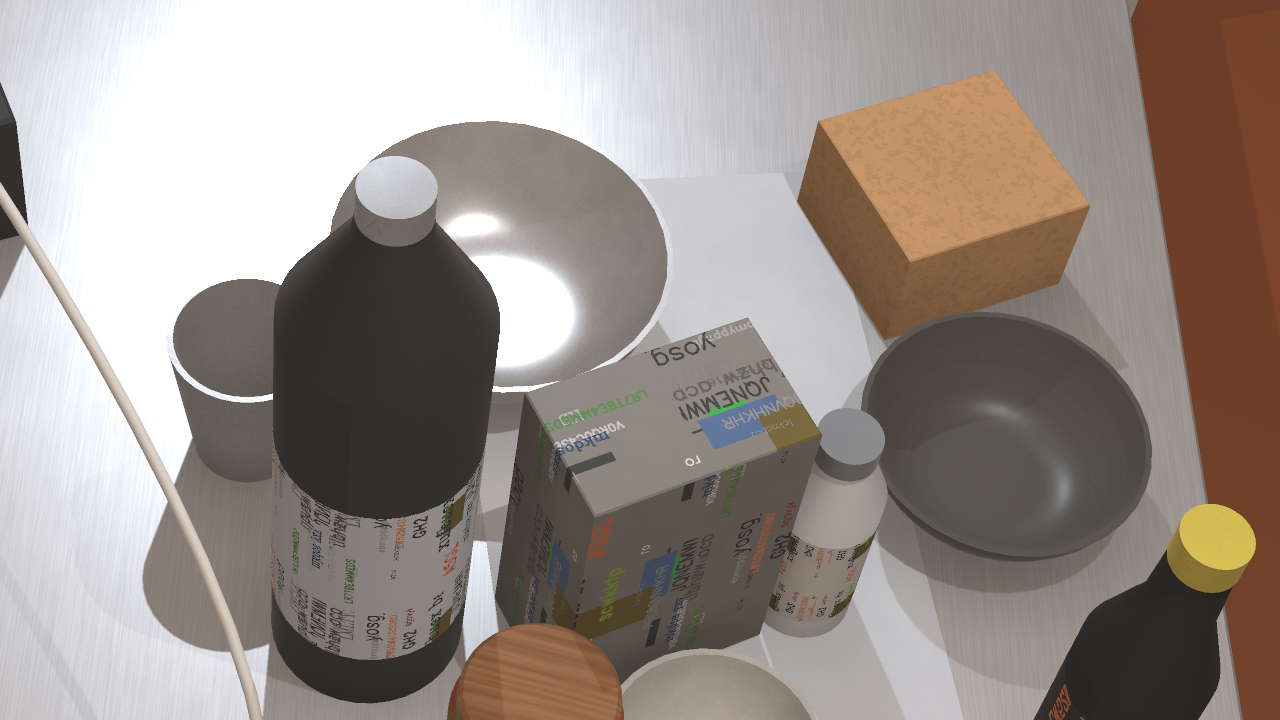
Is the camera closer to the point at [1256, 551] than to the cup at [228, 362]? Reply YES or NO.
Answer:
NO
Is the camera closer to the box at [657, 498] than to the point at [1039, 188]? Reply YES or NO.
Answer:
YES
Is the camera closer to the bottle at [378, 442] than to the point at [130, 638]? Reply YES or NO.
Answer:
YES
